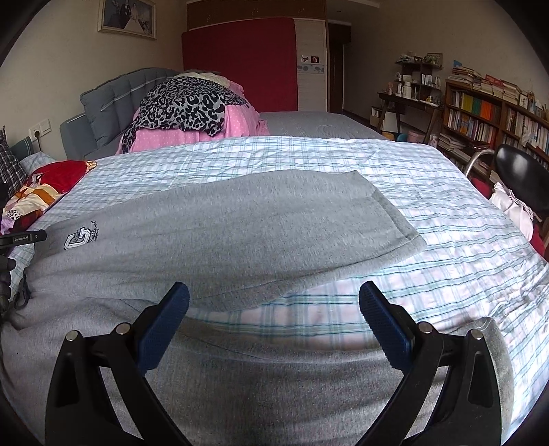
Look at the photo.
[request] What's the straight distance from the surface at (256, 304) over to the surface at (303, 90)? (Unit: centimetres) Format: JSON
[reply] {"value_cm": 372.5}
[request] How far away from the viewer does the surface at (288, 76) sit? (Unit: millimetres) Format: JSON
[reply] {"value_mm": 2687}
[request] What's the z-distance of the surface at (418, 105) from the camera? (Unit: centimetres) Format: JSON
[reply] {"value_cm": 176.9}
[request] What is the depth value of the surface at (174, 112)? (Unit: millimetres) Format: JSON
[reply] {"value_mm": 833}
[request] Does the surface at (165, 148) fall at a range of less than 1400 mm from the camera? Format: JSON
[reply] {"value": true}
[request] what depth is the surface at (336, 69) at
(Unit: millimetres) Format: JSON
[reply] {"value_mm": 4132}
